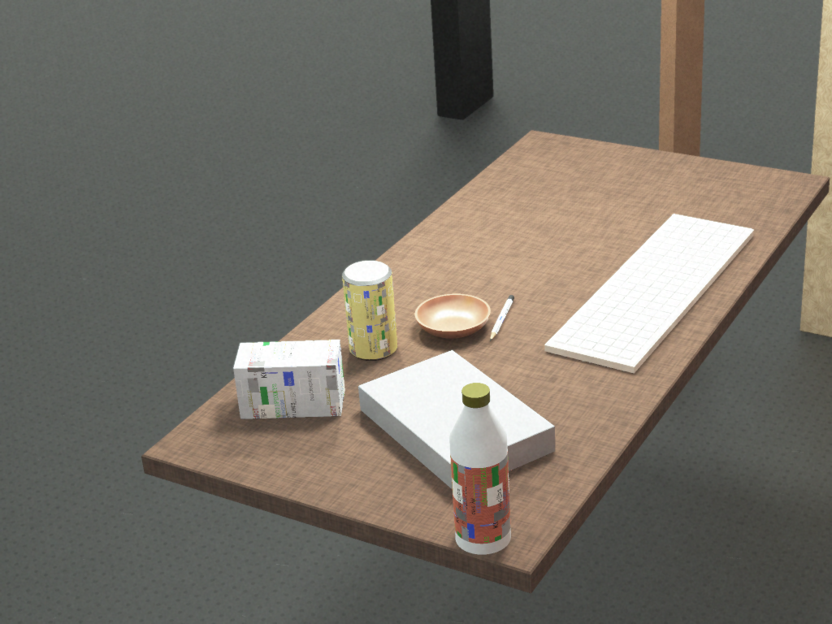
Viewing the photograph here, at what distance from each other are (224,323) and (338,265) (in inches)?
15.28

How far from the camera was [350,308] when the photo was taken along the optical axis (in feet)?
6.647

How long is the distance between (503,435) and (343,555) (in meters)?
1.382

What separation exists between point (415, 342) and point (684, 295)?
0.381 meters

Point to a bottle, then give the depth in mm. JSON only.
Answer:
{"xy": [479, 475], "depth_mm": 1632}

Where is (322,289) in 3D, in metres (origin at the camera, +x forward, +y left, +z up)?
(3.899, 0.237, 0.057)

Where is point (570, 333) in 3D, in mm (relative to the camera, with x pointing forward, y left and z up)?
(2056, -208, -29)

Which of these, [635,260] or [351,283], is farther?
[635,260]

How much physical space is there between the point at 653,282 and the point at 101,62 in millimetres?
3749

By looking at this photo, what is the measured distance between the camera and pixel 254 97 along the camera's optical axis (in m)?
5.111

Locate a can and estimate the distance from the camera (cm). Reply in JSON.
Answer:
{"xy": [370, 310], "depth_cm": 201.6}

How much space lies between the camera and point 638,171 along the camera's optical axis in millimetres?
2533

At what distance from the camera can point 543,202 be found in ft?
8.047

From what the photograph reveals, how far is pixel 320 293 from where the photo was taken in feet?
12.734

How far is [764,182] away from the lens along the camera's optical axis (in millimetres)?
2467

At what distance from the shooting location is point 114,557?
2991mm

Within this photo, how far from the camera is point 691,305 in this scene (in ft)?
6.977

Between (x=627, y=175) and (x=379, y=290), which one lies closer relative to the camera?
(x=379, y=290)

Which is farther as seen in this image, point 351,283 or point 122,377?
point 122,377
